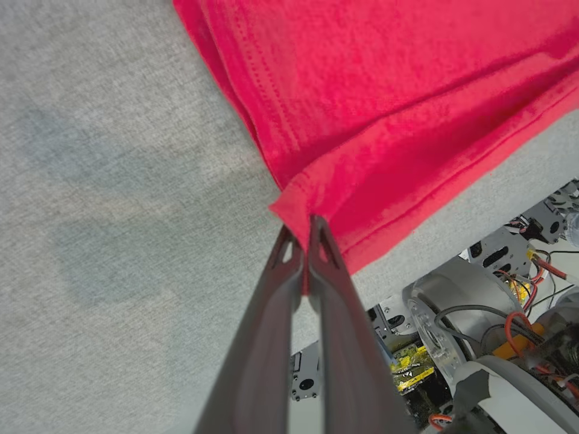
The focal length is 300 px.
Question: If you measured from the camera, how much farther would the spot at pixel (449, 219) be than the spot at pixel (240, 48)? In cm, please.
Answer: The spot at pixel (449, 219) is 8.0 cm farther back.

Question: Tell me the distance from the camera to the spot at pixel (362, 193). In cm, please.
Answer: Somewhere near 14.6 cm.

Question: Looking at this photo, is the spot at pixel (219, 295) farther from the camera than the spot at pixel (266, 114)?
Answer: yes

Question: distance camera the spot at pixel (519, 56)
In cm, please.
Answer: Around 14.5 cm.

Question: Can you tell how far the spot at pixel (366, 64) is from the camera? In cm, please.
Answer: Approximately 12.8 cm.

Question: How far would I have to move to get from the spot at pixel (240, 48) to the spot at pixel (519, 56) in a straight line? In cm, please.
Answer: Around 14.5 cm.

